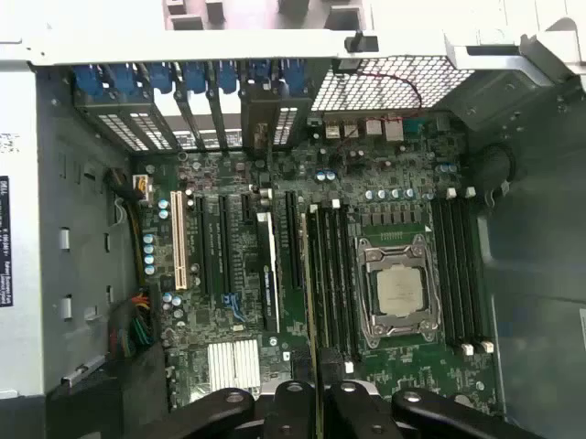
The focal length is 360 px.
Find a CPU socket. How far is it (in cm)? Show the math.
Position in the image: (397, 292)
Endpoints: (392, 247), (403, 334)
Apparent size = √((403 - 392)² + (334 - 247)²) = 88 px
Actual size ≈ 8.2 cm
Distance = focal length × actual size / apparent size = 360 × 8.2 / 88 = 33.5 cm
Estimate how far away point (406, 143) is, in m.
0.36
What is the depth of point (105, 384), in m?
0.20
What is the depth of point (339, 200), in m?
0.33
